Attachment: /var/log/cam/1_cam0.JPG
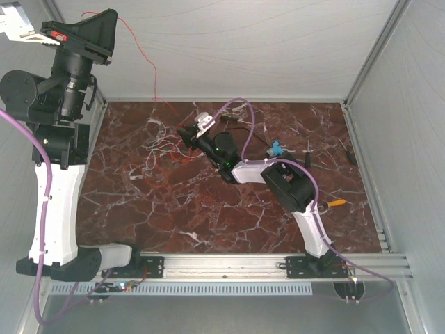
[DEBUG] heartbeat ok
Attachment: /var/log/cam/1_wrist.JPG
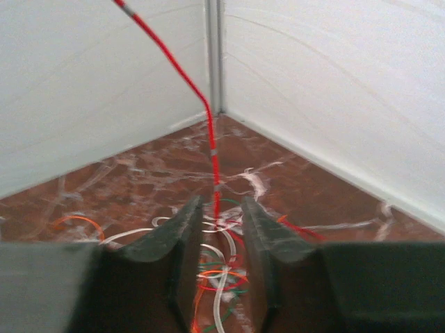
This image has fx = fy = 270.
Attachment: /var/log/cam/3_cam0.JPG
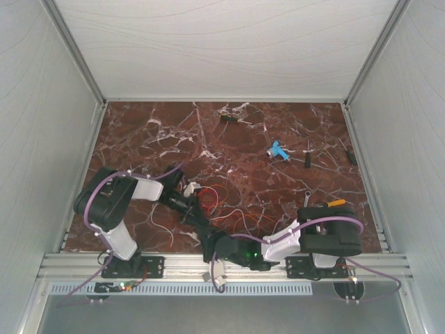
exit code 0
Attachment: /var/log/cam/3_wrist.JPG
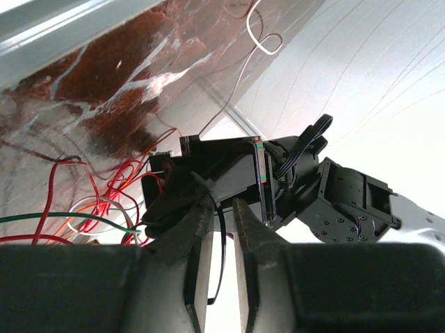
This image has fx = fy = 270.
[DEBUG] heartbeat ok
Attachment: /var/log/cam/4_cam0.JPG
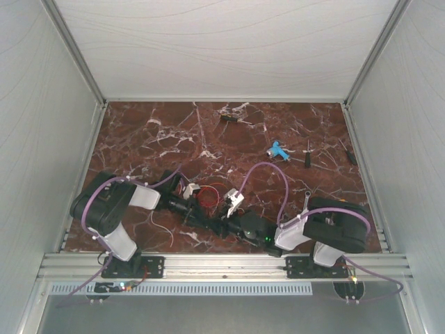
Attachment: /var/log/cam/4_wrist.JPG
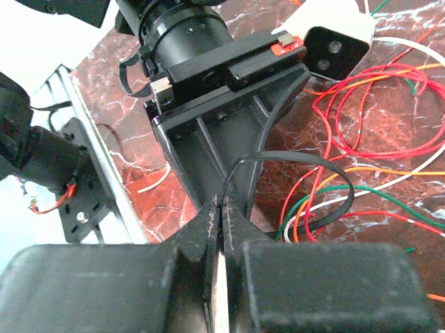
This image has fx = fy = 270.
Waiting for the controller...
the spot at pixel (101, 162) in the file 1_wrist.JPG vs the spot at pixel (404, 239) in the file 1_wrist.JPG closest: The spot at pixel (404, 239) in the file 1_wrist.JPG
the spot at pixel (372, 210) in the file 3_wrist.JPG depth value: 0.241 m
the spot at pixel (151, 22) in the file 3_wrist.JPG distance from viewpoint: 0.087 m
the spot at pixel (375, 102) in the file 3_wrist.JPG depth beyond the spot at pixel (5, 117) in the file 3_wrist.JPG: 0.478 m
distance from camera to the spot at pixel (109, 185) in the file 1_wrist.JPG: 0.456 m
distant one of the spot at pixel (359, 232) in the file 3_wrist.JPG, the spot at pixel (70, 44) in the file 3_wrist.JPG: The spot at pixel (359, 232) in the file 3_wrist.JPG
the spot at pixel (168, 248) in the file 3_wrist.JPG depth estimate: 0.078 m
